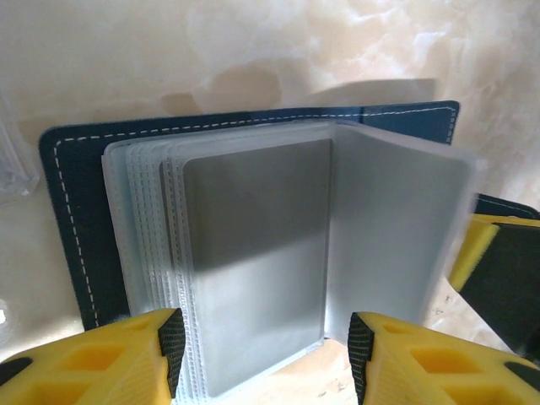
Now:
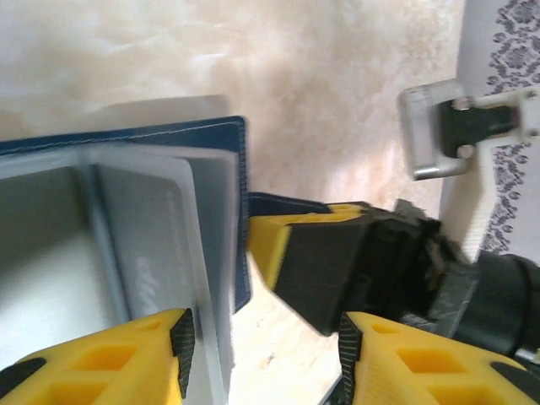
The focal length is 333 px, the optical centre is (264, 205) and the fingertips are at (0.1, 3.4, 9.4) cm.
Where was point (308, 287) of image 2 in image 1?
[508, 295]
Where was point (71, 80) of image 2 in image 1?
[319, 47]
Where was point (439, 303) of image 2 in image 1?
out of view
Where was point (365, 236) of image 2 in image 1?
out of view
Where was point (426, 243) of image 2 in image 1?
out of view
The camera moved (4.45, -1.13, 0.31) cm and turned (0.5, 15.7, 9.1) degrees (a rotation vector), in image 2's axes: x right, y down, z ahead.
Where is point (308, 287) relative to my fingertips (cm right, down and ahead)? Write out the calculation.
Same point in image 1: (508, 295)
Lens distortion: small
With the camera's turn undone = (508, 295) rotated by (-0.5, -15.7, -9.1) degrees = (398, 257)
Shift in x = 398 - 308 = 90 px
Pixels from centre = 398 - 264 = 134 px
Depth = (focal length * move right - pixels from centre * move ahead) / shift = (333 * 4.45 - 134 * 0.31) / 90 = (1481.85 - 41.54) / 90 = 1440.31 / 90 = 16.0 cm
Right of the camera = (x - centre x) * depth / focal length = (308 - 264) * 16.0 / 333 = 2.1 cm
Down from the camera = (y - centre y) * depth / focal length = (287 - 205) * 16.0 / 333 = 3.9 cm
From the fingertips = (right, down, depth) - fingertips = (2.1, 3.9, 16.0) - (0.1, 3.4, 9.4) = (2.0, 0.5, 6.6) cm
If I closed now, would that point be between the fingertips? no
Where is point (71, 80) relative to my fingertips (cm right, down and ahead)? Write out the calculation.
Same point in image 1: (319, 47)
Lens distortion: small
With the camera's turn undone = (319, 47) rotated by (-0.5, -15.7, -9.1) degrees = (202, 51)
Shift in x = 202 - 71 = 131 px
Pixels from centre = 202 - 264 = -62 px
Depth = (focal length * move right - pixels from centre * move ahead) / shift = (333 * 4.45 - (-62) * 0.31) / 131 = (1481.85 - (-19.22)) / 131 = 1501.07 / 131 = 11.5 cm
Right of the camera ~ -6.8 cm
Down from the camera ~ -4.4 cm
From the fingertips = (right, down, depth) - fingertips = (-6.8, -4.4, 11.5) - (0.1, 3.4, 9.4) = (-6.9, -7.8, 2.1) cm
If I closed now, would that point be between the fingertips? no
